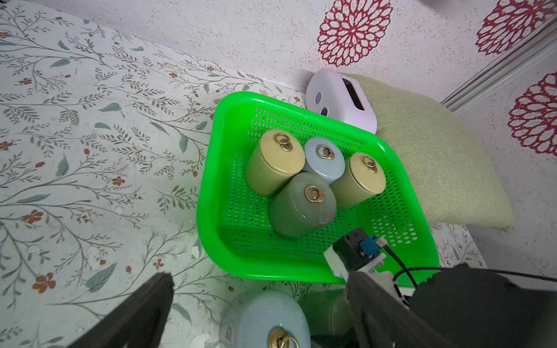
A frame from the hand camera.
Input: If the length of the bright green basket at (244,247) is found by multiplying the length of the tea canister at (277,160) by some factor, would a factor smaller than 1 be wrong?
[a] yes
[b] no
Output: a
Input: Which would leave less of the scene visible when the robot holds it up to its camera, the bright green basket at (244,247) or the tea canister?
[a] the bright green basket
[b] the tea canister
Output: a
